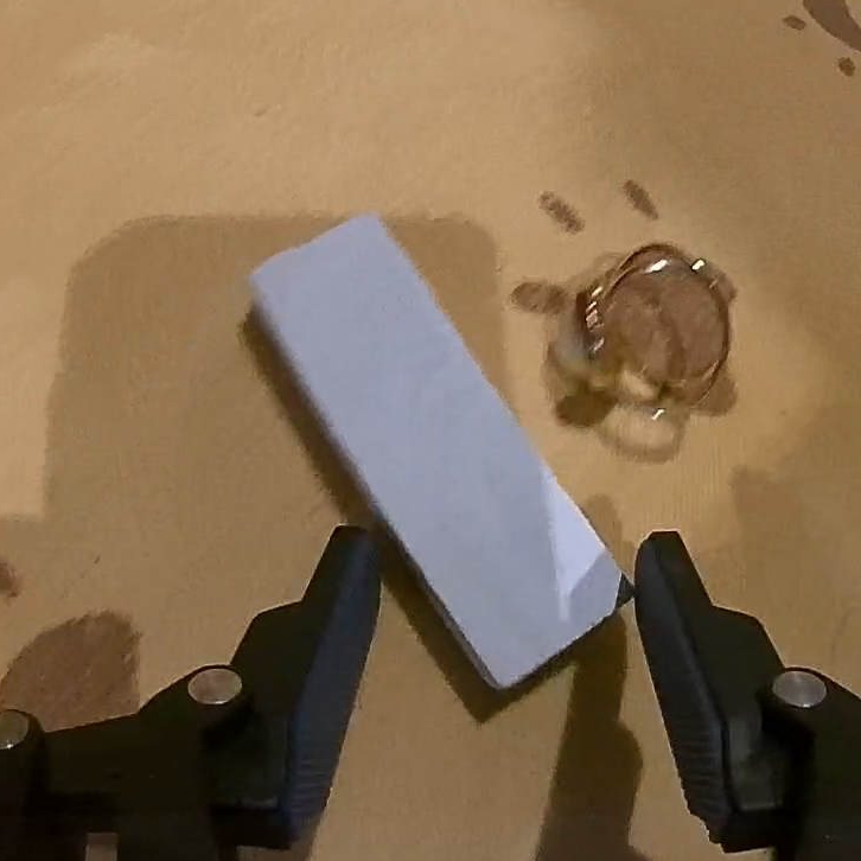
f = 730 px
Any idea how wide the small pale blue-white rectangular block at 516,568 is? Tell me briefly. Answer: Width-wise, the small pale blue-white rectangular block at 516,568 comes in at 2.8 cm.
